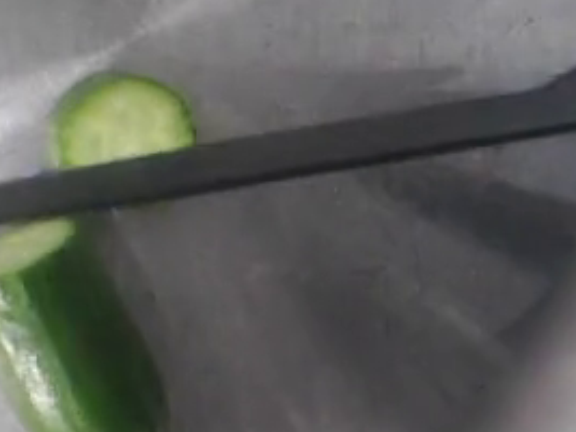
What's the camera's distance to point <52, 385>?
Approximately 6.9 inches.

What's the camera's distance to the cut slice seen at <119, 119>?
Approximately 7.8 inches.

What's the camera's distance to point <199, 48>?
Approximately 8.5 inches.

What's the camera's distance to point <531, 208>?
Approximately 9.1 inches.

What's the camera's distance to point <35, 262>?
Approximately 6.9 inches.

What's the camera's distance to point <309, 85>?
Approximately 8.7 inches.

